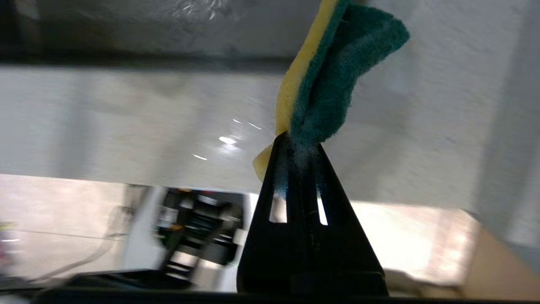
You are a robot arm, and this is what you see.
Is point 32,204 more in the foreground than point 458,76? (Y/N)
N.
30 centimetres — is point 254,123 closer than that to the camera? (Y/N)
Y.
what depth is point 469,96 at
I need it in cm. A rough figure will do. Spell it out.
Nineteen centimetres.
Of point 91,150 and point 411,155, which sits deeper in the scene?
Point 91,150.
